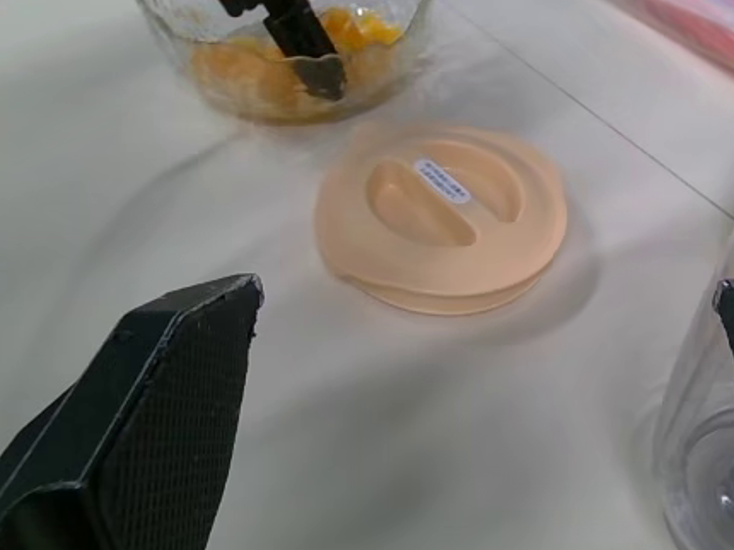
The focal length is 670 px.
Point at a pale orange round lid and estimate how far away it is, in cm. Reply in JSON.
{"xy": [441, 219], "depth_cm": 33.7}
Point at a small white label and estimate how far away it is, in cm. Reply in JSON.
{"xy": [441, 181], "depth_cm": 34.9}
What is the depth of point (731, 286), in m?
0.099
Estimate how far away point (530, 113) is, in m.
0.444
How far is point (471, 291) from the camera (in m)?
0.314
